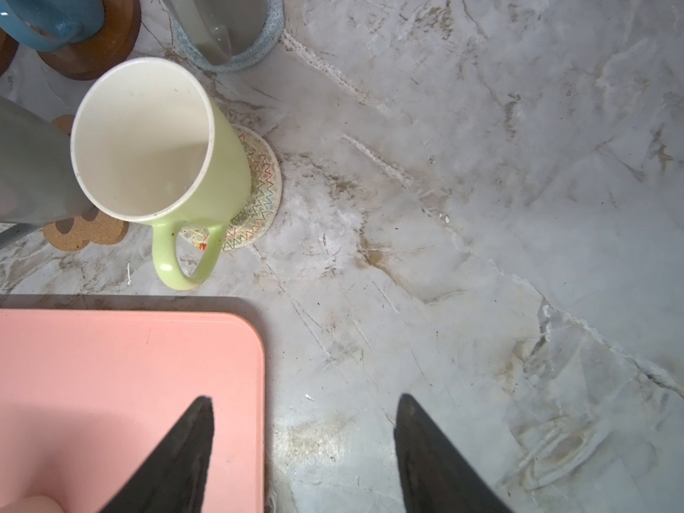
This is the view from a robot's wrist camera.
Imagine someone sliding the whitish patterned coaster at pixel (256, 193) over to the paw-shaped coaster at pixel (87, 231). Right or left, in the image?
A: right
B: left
B
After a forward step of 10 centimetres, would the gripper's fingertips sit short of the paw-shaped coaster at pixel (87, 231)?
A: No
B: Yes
B
